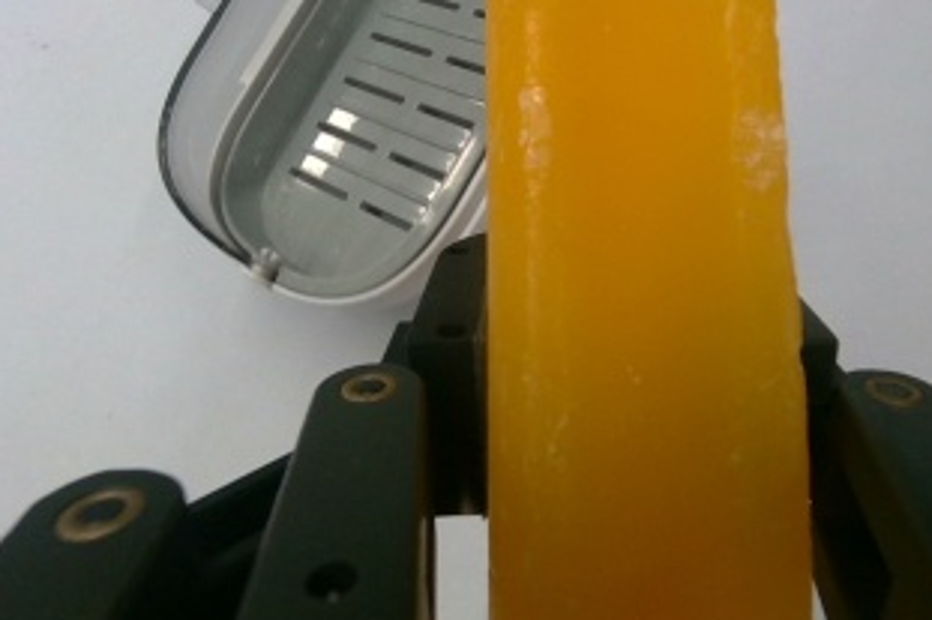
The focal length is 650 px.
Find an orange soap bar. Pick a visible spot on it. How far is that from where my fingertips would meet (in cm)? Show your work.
Where the fingertips would meet: pixel (580, 277), depth: about 10.8 cm
Orange soap bar: pixel (651, 546), depth: about 7.0 cm
Forward = object depth - fingertip depth = 7.0 - 10.8 = -3.8 cm
Right of the fingertips: about 0.6 cm
Down from the fingertips: about 3.0 cm
Distance = sqrt(forward^2 + right^2 + down^2) = sqrt((-3.8)^2 + 0.6^2 + 3.0^2) = 4.9 cm
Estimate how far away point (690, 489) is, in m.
0.070
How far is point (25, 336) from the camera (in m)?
0.228
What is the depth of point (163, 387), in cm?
22.1
